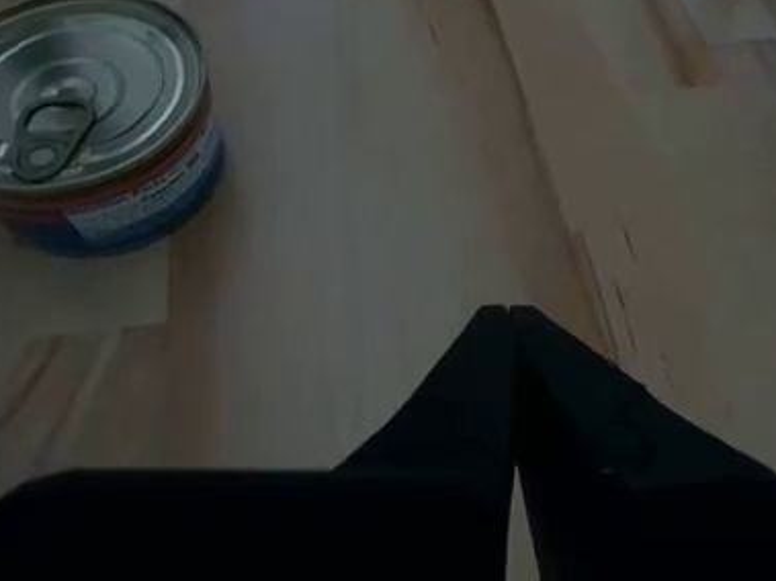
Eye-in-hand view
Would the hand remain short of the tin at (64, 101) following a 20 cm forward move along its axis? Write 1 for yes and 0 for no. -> 0
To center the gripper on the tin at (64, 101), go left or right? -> Left.
